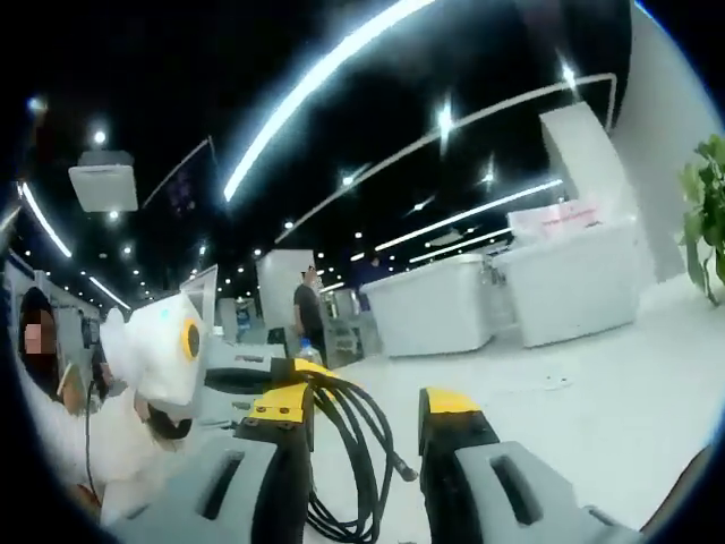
How far back from the lens is the spot at pixel <499, 127>? Answer: 2.52 m
please estimate depth for the spot at pixel <460, 246> Answer: 4.83 m
Give the depth of the spot at pixel <397, 254> relative to the camera. Answer: 5.01 m
Between the spot at pixel <397, 254> and the spot at pixel <571, 190>, how far is it? Answer: 3.59 m
What's the 3D distance the spot at pixel <499, 127> to the spot at pixel <214, 291>? Answer: 3.57 m
Is the separation between the spot at pixel <250, 288> and the camera under 10 m? Answer: Yes
